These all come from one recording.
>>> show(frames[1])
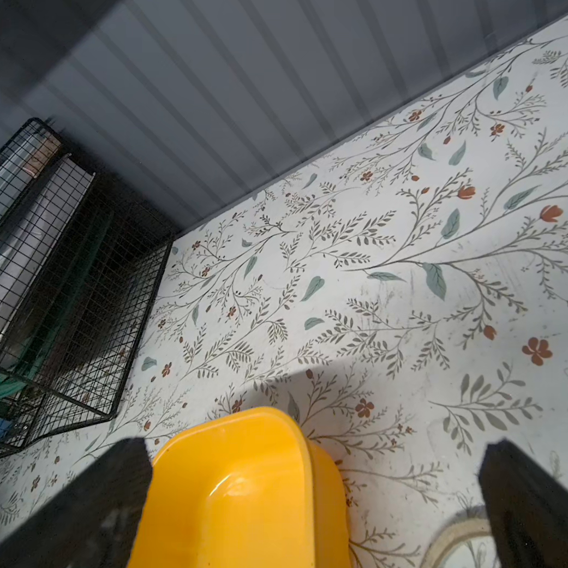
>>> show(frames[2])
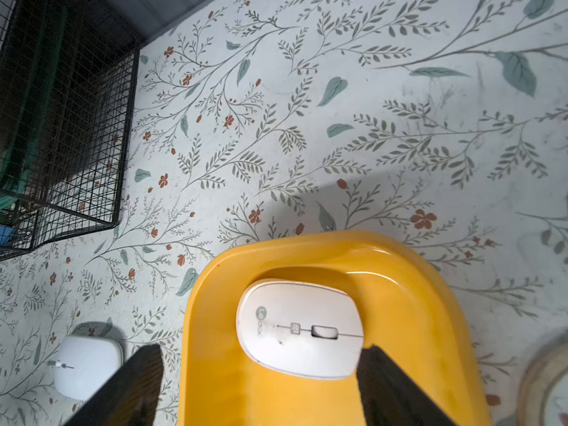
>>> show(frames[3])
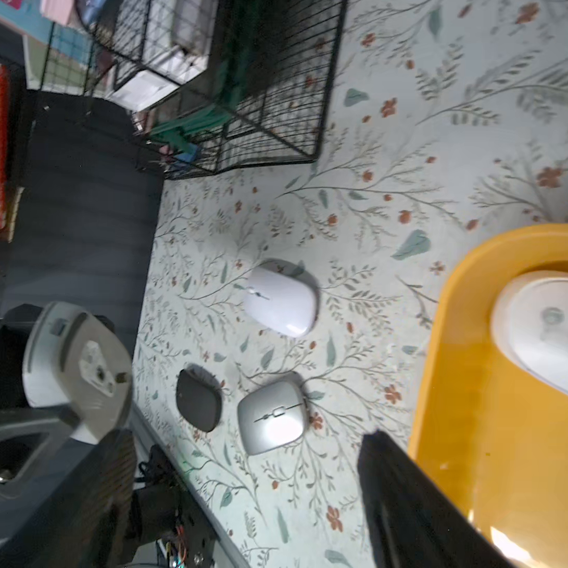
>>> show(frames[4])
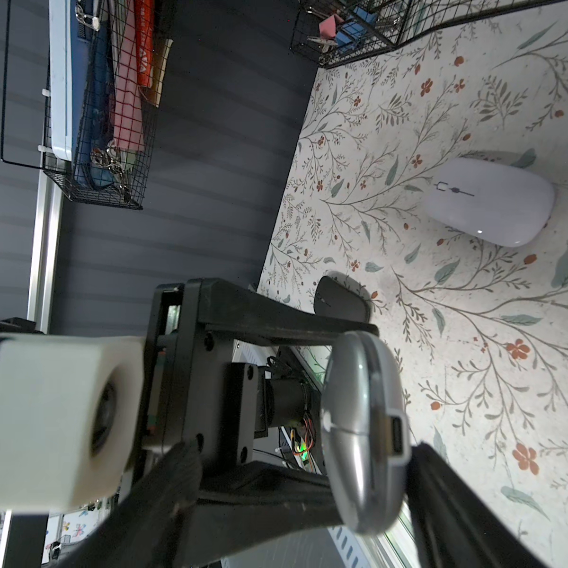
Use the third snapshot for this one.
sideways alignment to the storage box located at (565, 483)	Right 17.6 centimeters
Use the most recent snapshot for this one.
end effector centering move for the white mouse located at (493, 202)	Right 15.1 centimeters; up 2.5 centimeters
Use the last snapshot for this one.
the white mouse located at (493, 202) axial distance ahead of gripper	19.4 centimeters
